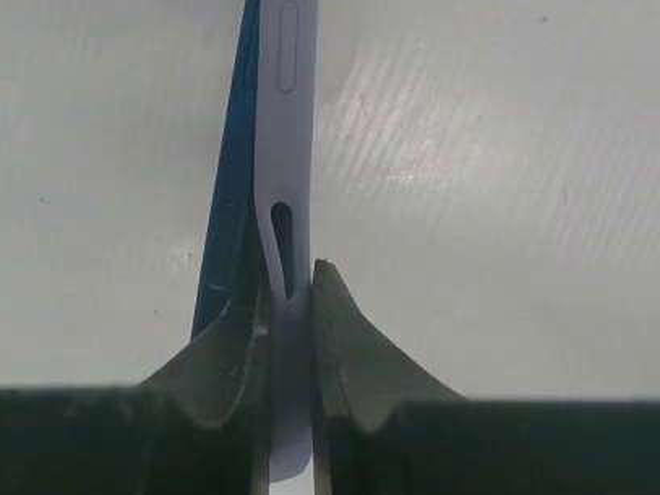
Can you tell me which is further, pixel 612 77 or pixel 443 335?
pixel 443 335

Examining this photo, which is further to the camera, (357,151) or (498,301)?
(498,301)

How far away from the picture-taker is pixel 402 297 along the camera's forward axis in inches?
10.26

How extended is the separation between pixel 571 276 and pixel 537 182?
0.043 meters

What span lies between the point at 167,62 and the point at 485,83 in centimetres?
11.9

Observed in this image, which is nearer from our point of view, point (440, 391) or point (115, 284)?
point (440, 391)

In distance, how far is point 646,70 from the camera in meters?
0.243

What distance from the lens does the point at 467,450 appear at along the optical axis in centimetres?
3.3

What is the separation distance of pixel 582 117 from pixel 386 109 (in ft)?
0.253

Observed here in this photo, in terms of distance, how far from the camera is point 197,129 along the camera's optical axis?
9.15 inches

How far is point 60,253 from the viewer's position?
24.1cm

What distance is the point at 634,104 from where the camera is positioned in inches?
9.72

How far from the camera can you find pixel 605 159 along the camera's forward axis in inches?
9.92

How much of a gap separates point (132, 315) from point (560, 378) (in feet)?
0.595

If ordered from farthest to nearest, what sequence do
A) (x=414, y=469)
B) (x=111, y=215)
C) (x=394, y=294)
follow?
(x=394, y=294), (x=111, y=215), (x=414, y=469)

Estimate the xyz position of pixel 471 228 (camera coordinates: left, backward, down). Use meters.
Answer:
(-0.056, -0.255, -0.008)

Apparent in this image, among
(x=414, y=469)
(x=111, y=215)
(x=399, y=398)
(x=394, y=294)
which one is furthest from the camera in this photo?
(x=394, y=294)

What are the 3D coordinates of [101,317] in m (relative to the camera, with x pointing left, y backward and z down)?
(0.091, -0.250, 0.028)

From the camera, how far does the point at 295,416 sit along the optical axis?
0.389 feet

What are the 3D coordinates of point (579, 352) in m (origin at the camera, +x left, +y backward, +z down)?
(-0.105, -0.276, 0.044)

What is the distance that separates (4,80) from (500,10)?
0.184 m

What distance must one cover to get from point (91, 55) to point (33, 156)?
44 mm

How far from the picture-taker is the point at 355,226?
25.0cm
